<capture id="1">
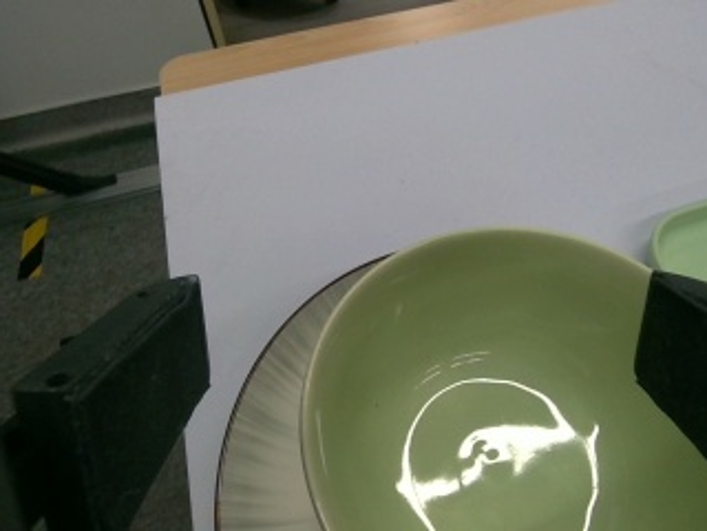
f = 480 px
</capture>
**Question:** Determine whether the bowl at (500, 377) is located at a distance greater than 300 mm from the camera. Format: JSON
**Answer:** {"estimate": false}

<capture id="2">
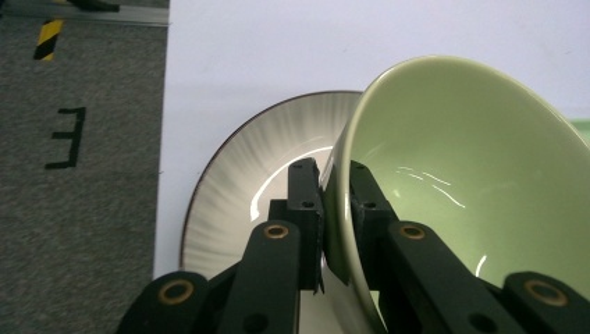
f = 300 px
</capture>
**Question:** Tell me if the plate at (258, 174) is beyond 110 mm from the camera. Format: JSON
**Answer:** {"estimate": true}

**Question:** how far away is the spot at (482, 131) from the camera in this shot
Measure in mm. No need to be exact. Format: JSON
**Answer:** {"estimate_mm": 115}

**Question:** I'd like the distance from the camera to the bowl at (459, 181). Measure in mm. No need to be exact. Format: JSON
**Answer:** {"estimate_mm": 130}

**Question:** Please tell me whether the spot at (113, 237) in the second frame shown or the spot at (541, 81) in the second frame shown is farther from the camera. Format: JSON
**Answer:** {"estimate": "spot at (113, 237) in the second frame shown"}

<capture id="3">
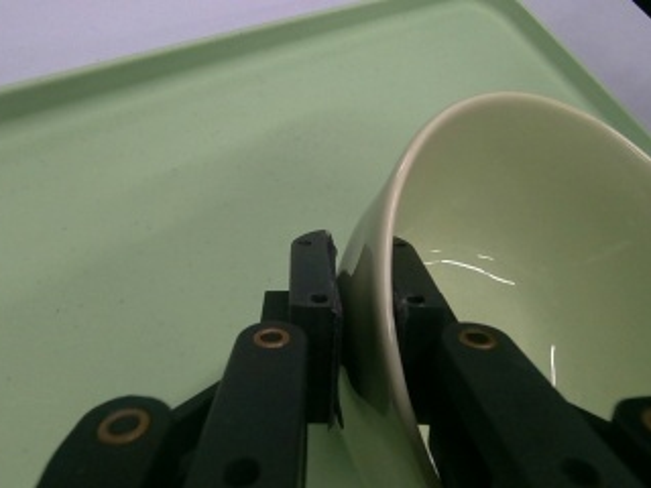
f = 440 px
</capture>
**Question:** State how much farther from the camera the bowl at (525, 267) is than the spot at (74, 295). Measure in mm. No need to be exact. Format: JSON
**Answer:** {"estimate_mm": 22}

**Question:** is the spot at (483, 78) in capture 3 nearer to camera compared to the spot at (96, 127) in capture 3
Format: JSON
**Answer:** {"estimate": false}

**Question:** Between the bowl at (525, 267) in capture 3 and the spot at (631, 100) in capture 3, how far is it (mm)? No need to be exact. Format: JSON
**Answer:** {"estimate_mm": 251}

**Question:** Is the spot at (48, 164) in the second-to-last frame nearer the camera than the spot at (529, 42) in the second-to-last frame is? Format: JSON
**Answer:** {"estimate": false}

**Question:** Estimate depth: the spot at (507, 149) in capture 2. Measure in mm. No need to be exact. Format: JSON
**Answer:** {"estimate_mm": 114}

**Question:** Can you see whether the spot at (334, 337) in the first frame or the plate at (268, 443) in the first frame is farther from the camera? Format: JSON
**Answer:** {"estimate": "plate at (268, 443) in the first frame"}

